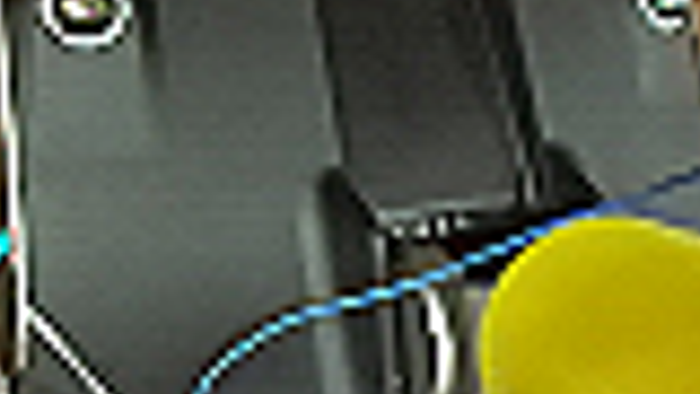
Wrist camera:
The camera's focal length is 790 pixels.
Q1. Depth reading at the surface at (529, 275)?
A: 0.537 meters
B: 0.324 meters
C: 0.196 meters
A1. C

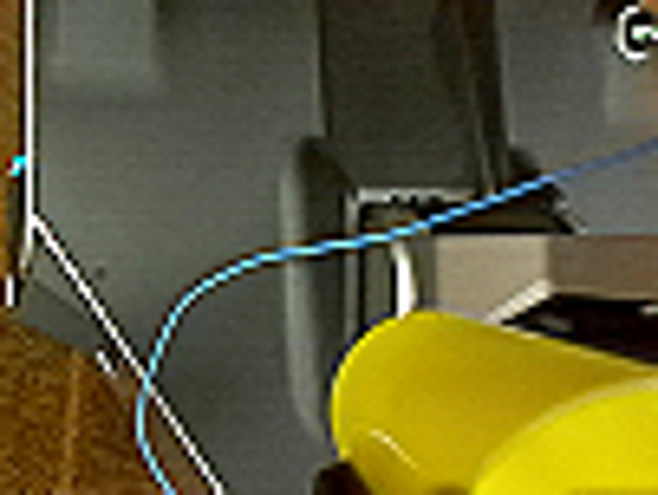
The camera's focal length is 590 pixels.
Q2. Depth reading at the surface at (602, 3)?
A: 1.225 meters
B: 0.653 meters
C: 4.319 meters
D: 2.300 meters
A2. B

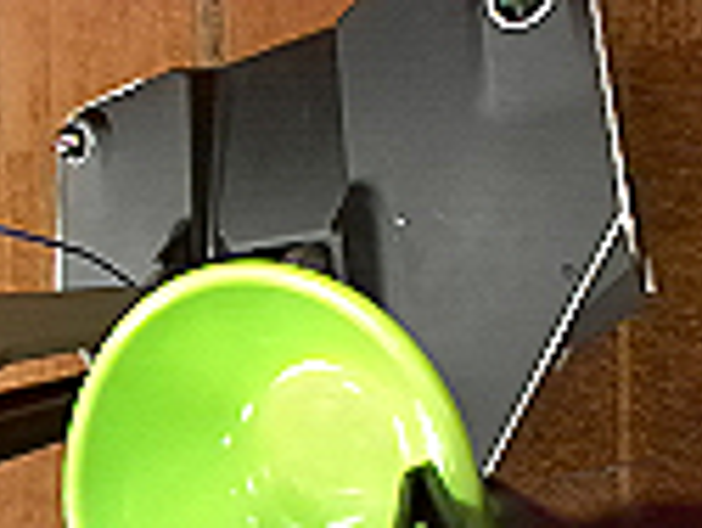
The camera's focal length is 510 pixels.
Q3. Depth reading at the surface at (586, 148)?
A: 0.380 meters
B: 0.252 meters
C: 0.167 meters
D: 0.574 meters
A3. A

